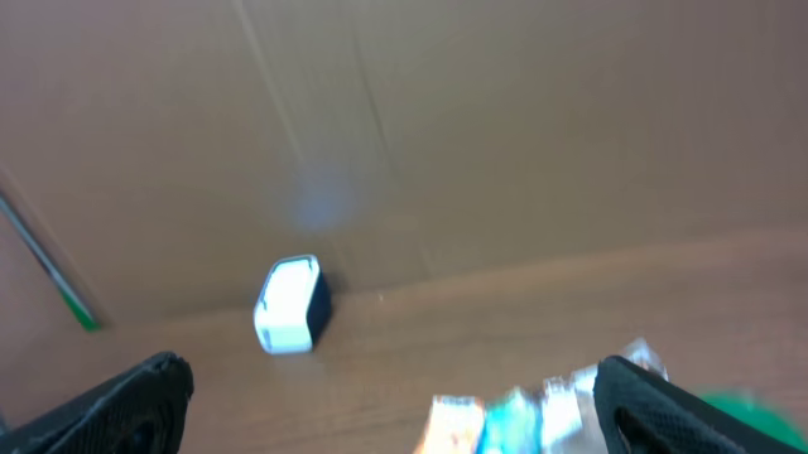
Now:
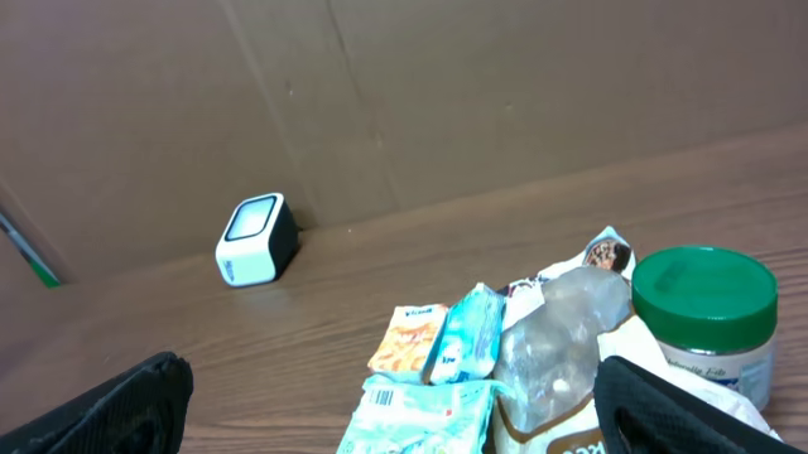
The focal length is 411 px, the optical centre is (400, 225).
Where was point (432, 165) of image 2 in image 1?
[462, 238]
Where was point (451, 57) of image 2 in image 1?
[483, 142]
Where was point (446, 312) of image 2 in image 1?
[484, 415]
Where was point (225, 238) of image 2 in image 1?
[262, 302]
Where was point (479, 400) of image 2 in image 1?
out of view
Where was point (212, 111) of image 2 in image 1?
[252, 182]
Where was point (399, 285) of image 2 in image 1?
[434, 369]
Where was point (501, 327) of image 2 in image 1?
[540, 443]
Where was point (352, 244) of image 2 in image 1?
[384, 314]
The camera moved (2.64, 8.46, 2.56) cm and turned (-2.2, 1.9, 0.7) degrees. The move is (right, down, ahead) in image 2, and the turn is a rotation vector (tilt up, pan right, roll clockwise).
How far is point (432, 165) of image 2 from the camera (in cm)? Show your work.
Match in image 1: (462, 238)
Lens distortion: small
With the camera's turn undone = (462, 238) rotated by (2.2, -1.9, -0.7) degrees = (448, 222)
Disparity in y = 222 − 165 = 57 px
Pixels from centre = 222 − 225 = -3 px
Depth = (focal length × move down − pixels from centre × move ahead) / disparity = (411 × 8.46 − (-3) × 2.56) / 57 = (3477.06 − (-7.68)) / 57 = 3484.74 / 57 = 61.1 cm
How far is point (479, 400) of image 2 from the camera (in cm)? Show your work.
Match in image 1: out of view, so can't triangulate
Depth ≈ 25.6 cm
